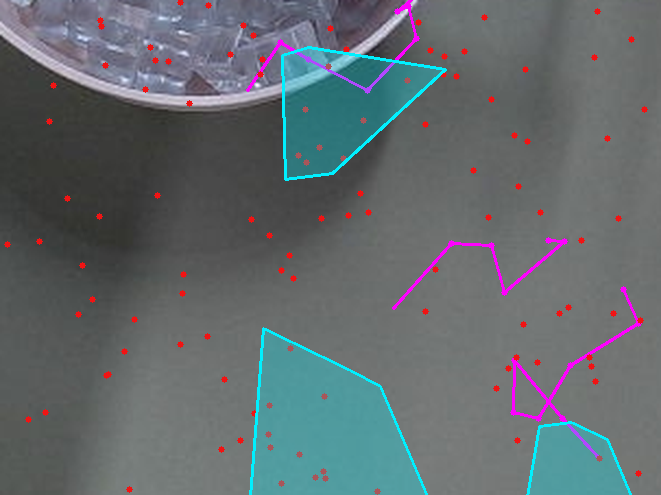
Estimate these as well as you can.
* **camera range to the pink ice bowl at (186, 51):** 389 mm
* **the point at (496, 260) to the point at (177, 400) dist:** 152 mm
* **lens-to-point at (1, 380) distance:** 419 mm
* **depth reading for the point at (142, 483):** 421 mm
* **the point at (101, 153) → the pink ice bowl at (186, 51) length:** 72 mm
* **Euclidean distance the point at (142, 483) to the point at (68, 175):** 135 mm
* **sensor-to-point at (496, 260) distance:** 449 mm
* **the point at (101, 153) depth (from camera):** 434 mm
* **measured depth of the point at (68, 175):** 431 mm
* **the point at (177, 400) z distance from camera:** 426 mm
